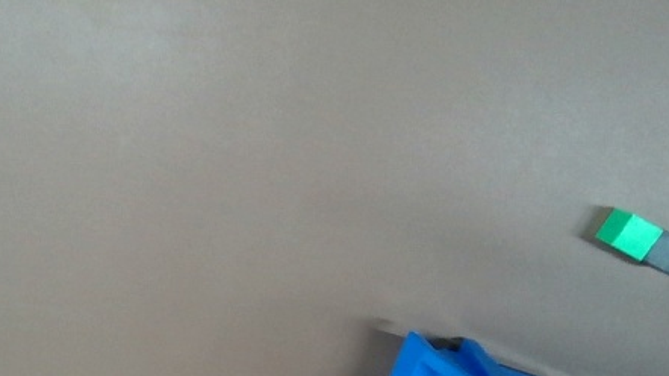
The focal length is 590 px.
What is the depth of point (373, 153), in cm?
58.3
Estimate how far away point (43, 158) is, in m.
0.598
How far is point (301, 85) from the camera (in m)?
0.570
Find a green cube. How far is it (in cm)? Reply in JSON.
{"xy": [625, 232], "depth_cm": 56.5}
